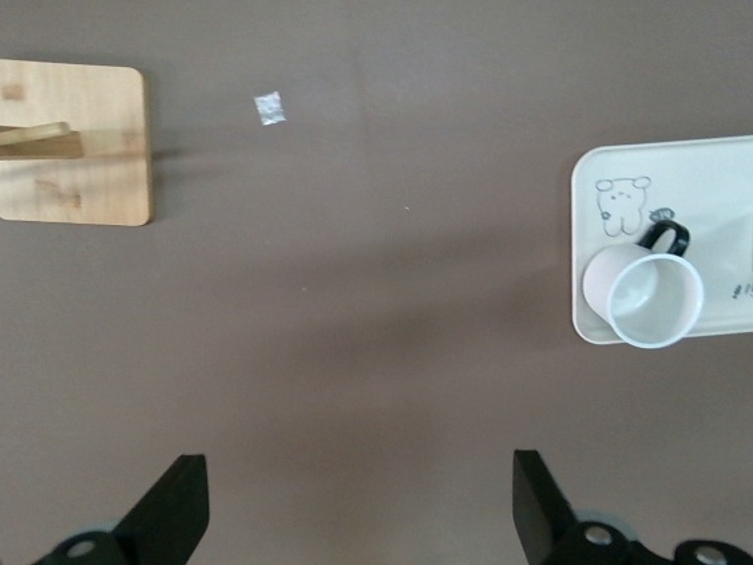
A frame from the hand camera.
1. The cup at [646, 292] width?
10.3 cm.
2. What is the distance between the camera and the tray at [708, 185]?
55.8 cm.
